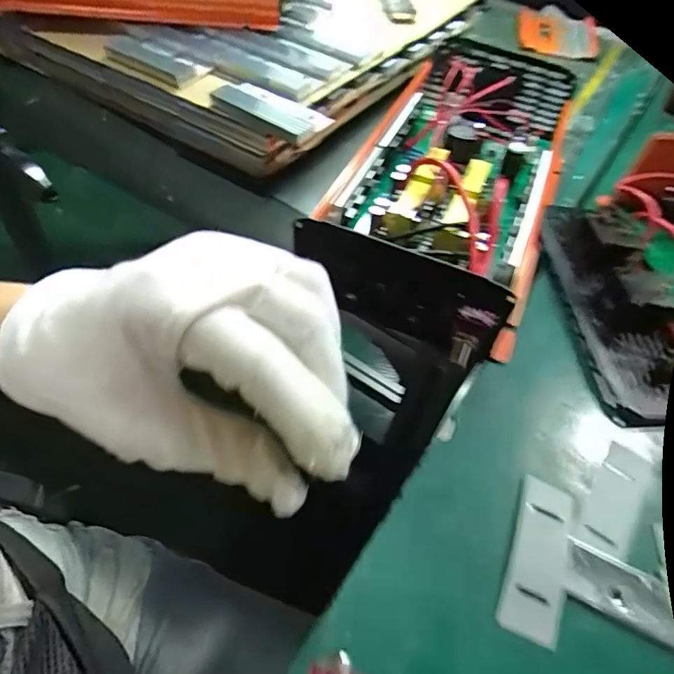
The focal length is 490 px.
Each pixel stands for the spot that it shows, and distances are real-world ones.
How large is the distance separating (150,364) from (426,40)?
0.469 metres

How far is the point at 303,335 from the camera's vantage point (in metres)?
0.144

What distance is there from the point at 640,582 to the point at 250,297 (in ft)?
0.754

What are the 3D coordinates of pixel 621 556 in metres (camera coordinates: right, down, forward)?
(0.139, 0.107, 0.239)

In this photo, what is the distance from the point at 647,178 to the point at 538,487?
22.8 cm

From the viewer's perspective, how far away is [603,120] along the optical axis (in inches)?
19.68

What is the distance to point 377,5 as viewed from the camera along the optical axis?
1.654 feet

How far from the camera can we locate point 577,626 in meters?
0.221

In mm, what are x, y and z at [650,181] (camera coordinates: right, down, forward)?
(215, -107, 336)

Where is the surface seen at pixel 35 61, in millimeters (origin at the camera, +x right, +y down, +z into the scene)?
(-279, -254, 452)

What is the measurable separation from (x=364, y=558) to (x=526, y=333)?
18.0 centimetres

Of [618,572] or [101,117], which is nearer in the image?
[618,572]

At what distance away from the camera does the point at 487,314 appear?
0.850 feet

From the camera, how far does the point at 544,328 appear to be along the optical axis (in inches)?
12.98

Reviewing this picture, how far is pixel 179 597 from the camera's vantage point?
396 mm

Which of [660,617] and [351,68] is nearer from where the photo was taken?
[660,617]

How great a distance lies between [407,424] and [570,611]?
198 millimetres

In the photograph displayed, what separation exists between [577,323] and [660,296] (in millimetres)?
49

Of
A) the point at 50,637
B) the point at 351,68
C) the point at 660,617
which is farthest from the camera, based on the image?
the point at 351,68

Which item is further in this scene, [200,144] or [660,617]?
[200,144]

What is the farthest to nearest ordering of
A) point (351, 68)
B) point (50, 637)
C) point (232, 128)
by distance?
point (351, 68), point (232, 128), point (50, 637)

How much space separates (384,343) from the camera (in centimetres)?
38.4

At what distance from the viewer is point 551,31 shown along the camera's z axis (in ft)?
2.084
